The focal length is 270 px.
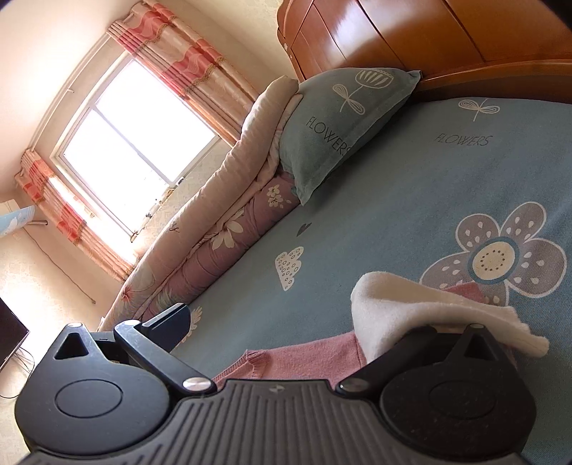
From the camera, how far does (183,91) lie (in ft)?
5.979

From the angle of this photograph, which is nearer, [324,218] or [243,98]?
[324,218]

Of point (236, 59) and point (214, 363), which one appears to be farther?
point (236, 59)

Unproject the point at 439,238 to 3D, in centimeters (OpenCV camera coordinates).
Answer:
(18.8, -0.9, 26.9)

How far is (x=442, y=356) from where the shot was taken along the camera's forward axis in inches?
3.03

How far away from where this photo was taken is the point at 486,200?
237 millimetres

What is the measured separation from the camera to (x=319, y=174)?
0.577 meters

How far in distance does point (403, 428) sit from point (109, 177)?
9.415 ft

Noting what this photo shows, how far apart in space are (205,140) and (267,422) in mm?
2477

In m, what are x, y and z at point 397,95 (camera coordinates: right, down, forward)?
(0.285, -0.355, 0.512)

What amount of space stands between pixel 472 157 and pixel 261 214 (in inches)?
21.70

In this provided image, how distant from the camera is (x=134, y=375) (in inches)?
2.22

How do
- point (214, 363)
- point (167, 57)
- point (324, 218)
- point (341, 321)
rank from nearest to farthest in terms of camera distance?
point (341, 321) → point (214, 363) → point (324, 218) → point (167, 57)

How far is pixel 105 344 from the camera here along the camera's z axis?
7.9 cm

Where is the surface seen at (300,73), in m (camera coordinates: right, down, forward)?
(0.124, -0.906, 1.193)

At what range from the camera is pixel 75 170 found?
6.994ft

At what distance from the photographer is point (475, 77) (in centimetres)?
31.6

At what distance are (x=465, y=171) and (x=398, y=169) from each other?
0.153 m

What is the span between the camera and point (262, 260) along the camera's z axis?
2.057 ft

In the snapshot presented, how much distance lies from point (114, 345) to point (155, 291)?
2.783 feet

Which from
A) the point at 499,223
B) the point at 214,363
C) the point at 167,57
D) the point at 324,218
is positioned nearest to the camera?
the point at 499,223

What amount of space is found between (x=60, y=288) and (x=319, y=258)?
8.728 feet

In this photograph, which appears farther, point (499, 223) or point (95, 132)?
point (95, 132)
